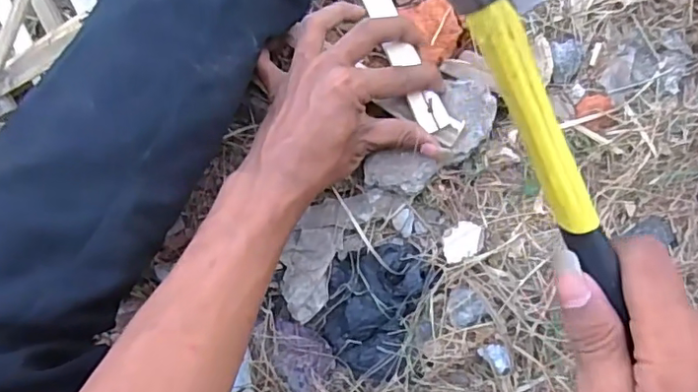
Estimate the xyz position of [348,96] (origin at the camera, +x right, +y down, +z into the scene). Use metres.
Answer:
(0.000, -0.063, 0.349)

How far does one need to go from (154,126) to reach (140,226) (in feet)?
0.201

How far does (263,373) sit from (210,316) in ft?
0.526

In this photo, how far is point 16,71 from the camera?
437 mm

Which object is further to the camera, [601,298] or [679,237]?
[679,237]

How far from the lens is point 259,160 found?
0.357 m

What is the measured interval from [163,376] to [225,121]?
0.564ft

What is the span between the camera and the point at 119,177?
13.01 inches

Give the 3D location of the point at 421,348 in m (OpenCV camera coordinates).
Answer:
(0.052, 0.108, 0.397)

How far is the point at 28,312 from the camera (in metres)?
0.310

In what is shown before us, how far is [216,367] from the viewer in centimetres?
28.7

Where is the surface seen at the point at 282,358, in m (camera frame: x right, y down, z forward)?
(-0.051, 0.125, 0.429)

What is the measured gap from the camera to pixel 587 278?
221 mm

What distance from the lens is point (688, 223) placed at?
14.78 inches

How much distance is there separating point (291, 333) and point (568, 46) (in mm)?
291

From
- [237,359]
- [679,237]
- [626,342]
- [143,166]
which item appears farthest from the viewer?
[679,237]

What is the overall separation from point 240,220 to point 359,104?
10.6 cm

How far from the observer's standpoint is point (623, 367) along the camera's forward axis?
0.699 feet

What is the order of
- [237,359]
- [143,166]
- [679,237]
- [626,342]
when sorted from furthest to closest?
[679,237]
[143,166]
[237,359]
[626,342]

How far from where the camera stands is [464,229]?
39.5 cm

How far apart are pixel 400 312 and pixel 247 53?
0.208 meters

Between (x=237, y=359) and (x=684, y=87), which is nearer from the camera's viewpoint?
(x=237, y=359)

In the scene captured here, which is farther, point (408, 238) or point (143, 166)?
point (408, 238)
